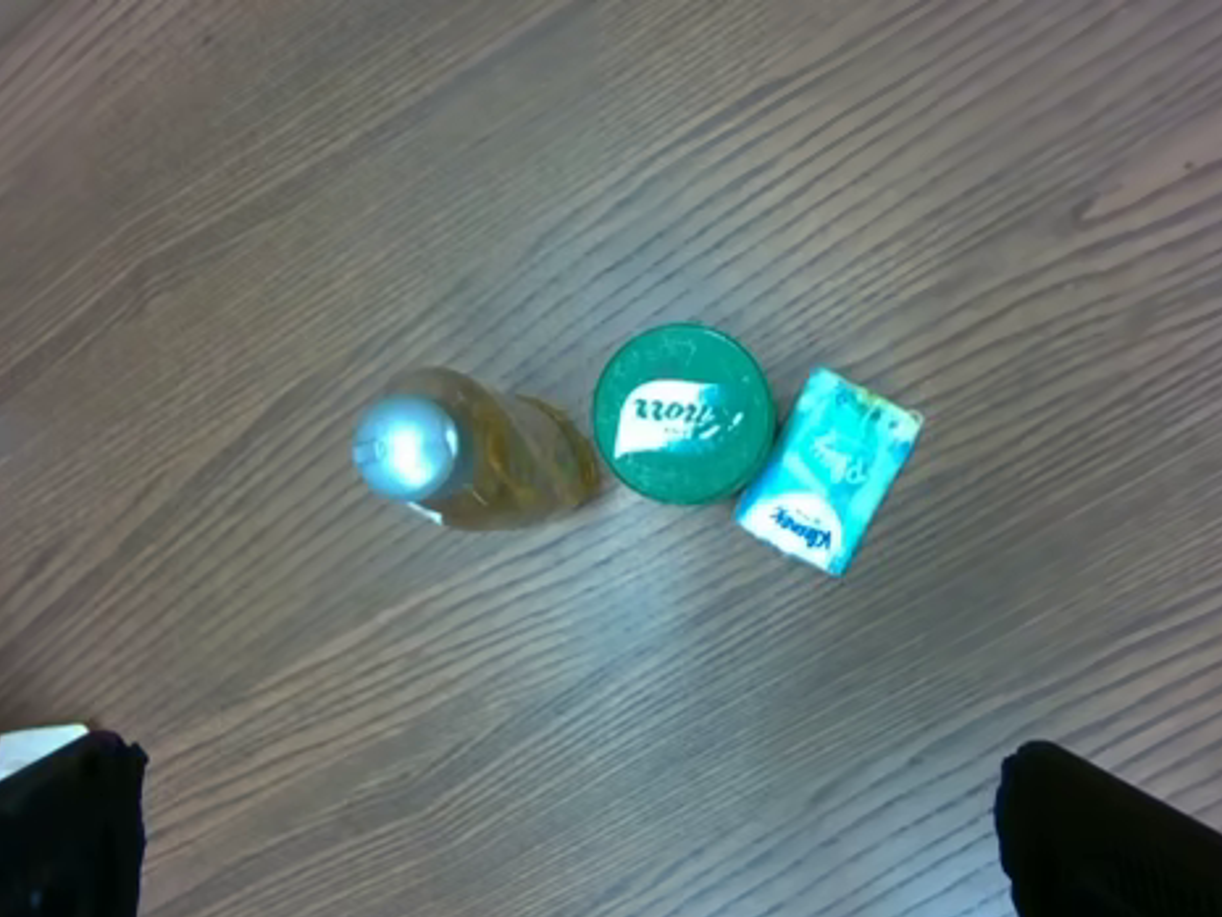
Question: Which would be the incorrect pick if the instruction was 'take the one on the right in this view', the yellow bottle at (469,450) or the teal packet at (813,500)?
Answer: The yellow bottle.

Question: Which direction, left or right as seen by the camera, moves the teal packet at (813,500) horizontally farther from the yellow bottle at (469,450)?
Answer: Right.

